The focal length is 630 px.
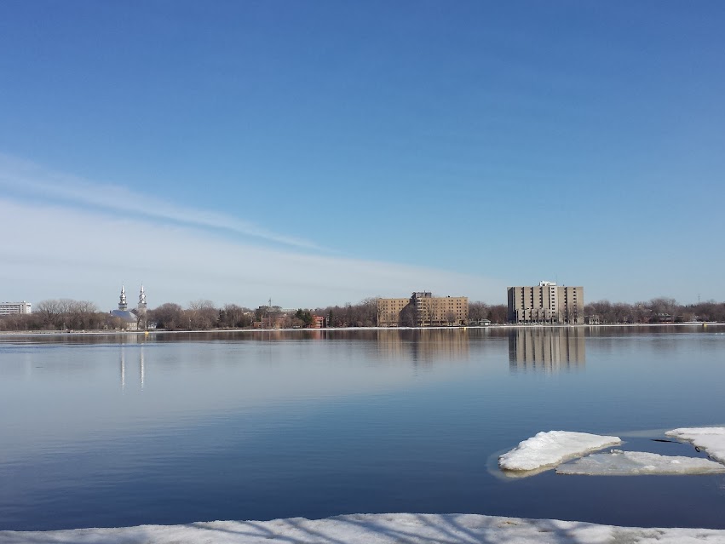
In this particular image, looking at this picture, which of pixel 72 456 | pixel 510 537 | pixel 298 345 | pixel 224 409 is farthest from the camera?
pixel 298 345

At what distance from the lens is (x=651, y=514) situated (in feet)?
33.2

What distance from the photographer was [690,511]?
10239 mm

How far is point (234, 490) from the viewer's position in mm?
12102

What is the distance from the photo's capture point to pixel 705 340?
231ft

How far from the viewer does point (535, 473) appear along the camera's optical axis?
1315cm

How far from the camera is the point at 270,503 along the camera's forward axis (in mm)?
11148

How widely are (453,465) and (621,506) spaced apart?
13.5ft

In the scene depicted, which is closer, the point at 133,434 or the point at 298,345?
the point at 133,434

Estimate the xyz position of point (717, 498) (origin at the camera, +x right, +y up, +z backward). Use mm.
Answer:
(6309, -4036, -10930)

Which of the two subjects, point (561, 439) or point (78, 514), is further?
point (561, 439)

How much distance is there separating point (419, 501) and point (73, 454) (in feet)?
30.8

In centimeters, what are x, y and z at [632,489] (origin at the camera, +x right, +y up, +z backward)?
(514, -415, -1179)

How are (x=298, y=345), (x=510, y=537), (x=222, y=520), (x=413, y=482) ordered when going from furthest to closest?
(x=298, y=345)
(x=413, y=482)
(x=222, y=520)
(x=510, y=537)

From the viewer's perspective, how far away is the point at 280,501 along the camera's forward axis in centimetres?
1127

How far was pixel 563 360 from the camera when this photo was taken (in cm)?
4416

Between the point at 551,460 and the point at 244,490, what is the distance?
672 cm

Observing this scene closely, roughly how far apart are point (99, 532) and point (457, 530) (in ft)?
16.8

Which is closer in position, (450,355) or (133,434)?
(133,434)

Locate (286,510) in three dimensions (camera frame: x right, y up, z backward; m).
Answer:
(-1.28, -4.06, -10.74)

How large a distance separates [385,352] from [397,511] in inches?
1803

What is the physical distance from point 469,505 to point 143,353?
5653 cm

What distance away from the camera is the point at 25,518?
10.7 meters
